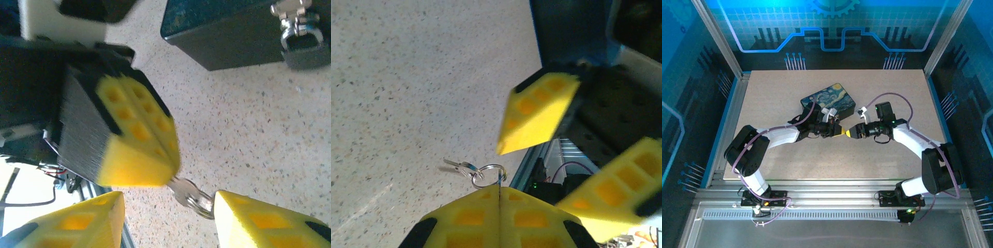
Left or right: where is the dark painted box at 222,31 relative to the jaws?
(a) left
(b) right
(b) right

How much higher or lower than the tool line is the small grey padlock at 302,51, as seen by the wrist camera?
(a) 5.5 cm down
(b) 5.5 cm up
(b) 5.5 cm up

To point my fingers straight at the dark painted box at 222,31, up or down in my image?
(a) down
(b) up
(b) up

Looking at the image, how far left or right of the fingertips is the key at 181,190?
0.7 cm to the right

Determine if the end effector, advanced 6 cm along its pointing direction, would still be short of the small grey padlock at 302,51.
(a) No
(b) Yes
(b) Yes

